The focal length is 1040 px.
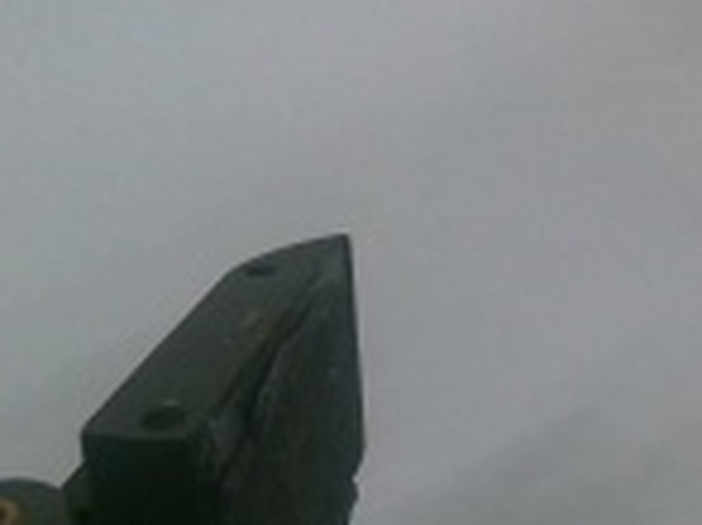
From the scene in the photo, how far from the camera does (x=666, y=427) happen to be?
131 mm

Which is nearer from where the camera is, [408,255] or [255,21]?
[408,255]

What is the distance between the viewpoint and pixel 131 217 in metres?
0.16

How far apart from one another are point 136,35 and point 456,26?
51 millimetres

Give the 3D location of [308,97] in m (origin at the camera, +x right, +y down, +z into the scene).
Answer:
(-0.006, -0.026, 0.169)

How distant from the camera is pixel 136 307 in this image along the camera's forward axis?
0.495ft

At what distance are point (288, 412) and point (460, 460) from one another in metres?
0.06

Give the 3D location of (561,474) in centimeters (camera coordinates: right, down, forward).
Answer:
(2.7, 2.7, 13.0)

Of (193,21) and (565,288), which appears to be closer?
(565,288)

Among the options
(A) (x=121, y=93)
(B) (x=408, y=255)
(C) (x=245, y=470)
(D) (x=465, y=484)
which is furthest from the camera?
(A) (x=121, y=93)

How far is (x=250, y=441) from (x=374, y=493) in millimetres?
59

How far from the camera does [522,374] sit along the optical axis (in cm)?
13.8

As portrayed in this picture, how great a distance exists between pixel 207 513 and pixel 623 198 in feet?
0.32

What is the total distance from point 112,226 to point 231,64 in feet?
0.11

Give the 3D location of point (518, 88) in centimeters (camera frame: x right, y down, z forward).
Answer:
(2.7, -2.8, 16.5)

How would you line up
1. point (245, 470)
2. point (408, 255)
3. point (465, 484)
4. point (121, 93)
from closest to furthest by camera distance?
point (245, 470), point (465, 484), point (408, 255), point (121, 93)

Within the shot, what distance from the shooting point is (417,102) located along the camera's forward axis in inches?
6.54

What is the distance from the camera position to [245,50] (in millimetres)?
175

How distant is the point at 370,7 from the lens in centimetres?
17.8

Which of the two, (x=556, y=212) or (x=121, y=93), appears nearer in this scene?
(x=556, y=212)

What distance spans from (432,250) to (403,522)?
0.04m

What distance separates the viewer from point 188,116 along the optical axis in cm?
16.9

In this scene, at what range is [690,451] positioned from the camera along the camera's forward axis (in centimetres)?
12.9
